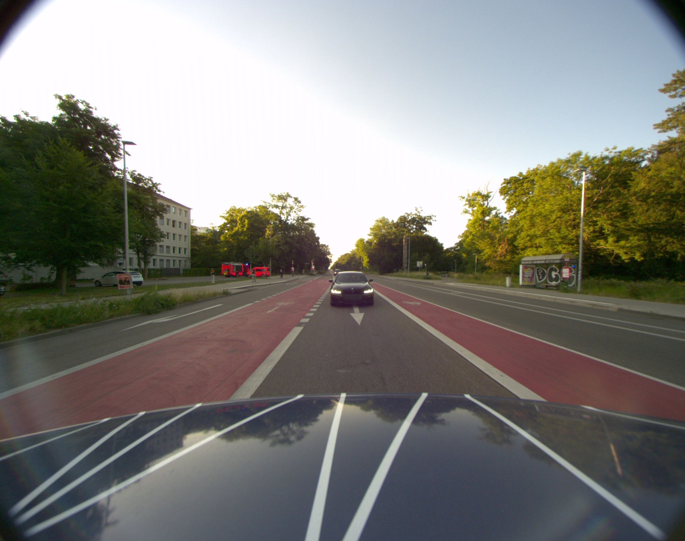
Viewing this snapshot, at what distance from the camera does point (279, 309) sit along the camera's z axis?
1026cm

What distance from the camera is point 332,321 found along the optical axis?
777 centimetres

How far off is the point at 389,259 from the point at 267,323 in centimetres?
6497

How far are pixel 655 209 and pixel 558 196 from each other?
38.7 ft

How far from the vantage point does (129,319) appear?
850cm

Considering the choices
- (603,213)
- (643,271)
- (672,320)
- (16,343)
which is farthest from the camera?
(643,271)

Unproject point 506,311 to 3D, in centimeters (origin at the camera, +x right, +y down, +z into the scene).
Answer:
(687, 160, 1014)

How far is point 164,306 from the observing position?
10.0 m

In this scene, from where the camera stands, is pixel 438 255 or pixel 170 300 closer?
pixel 170 300

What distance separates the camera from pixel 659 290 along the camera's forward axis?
14.2 m

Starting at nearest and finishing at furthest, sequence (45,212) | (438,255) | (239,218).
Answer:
(45,212), (239,218), (438,255)

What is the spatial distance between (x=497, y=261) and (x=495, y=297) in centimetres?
2476

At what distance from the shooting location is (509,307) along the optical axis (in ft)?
36.3

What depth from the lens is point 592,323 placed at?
8.03 meters

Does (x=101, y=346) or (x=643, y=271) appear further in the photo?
(x=643, y=271)

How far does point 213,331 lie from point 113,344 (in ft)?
7.08

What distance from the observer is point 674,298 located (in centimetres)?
1242

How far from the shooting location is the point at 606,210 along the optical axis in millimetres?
26804

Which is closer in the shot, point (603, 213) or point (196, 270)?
point (603, 213)

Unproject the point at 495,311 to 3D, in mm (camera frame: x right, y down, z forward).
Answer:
(6186, 1560, 9844)

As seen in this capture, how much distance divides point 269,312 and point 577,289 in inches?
839

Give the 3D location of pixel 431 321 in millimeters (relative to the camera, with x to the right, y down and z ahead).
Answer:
(2763, 1513, 7559)

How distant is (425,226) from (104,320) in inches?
2881
